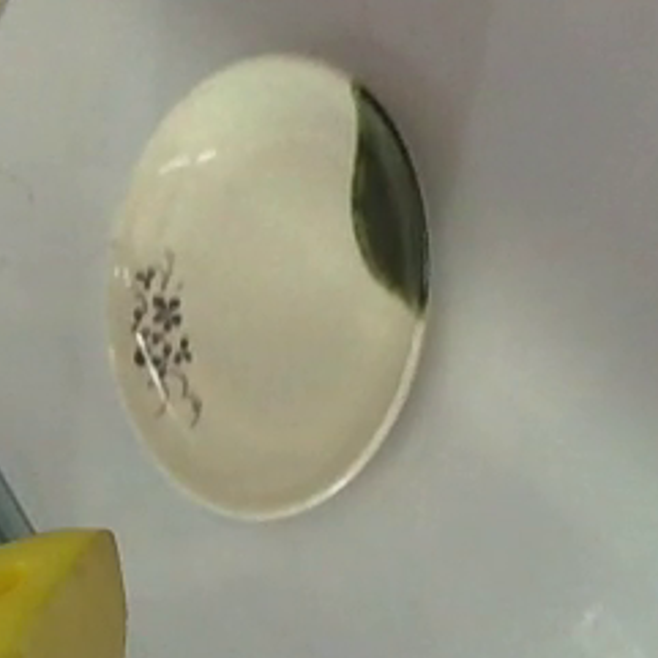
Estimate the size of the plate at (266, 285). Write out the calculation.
Actual size ≈ 15.0 cm
Opposite edges: (256, 517), (280, 56)
Size in pixels = sqrt((280 - 256)^2 + (517 - 56)^2) = 462 px
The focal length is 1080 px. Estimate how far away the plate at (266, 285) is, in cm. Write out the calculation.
Distance from the camera = focal length * actual size / size in pixels = 1080 * 15.0 / 462 = 35.1 cm
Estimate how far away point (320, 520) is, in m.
0.342
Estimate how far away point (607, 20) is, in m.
0.300
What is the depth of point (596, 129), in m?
0.298
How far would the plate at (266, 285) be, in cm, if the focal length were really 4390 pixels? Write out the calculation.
Distance from the camera = focal length * actual size / size in pixels = 4390 * 15.0 / 462 = 142.5 cm
